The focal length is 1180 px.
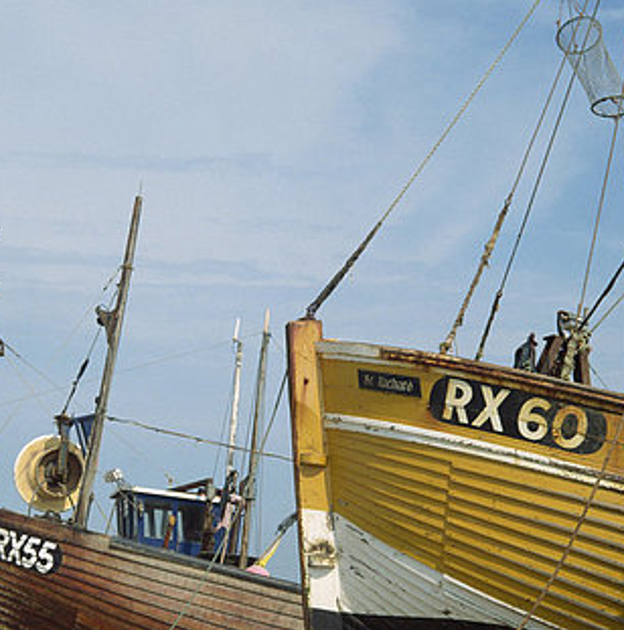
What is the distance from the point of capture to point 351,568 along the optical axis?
10.1 meters

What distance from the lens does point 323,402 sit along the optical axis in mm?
10093

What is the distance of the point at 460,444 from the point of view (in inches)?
364

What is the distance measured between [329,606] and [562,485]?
2498 mm

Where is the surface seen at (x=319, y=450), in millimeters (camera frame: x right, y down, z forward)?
(61, 1182, 10220)

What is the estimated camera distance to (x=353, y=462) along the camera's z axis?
9.97m

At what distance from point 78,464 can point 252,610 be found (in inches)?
270

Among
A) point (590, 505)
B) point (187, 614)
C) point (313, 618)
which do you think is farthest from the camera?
point (187, 614)

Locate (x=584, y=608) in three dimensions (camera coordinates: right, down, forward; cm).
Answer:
(203, 220, 885)

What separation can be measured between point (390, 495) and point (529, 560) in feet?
4.28

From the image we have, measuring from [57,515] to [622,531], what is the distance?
34.2 ft

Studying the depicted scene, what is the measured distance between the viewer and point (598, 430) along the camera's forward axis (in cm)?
878

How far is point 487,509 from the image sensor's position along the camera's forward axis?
9168 mm

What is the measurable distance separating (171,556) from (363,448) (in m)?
3.81

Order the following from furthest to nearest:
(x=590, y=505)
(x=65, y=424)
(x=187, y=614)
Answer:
1. (x=65, y=424)
2. (x=187, y=614)
3. (x=590, y=505)

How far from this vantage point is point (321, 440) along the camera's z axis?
1021 cm

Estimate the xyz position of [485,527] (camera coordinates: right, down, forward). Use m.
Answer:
(1.34, 1.66, 9.20)

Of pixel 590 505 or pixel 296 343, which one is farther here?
pixel 296 343

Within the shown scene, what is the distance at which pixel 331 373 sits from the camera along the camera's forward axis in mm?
10000

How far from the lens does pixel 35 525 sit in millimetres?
13614

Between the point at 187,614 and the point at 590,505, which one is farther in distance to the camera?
the point at 187,614

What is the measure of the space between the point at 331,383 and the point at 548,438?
6.46ft

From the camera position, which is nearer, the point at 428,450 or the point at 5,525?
the point at 428,450
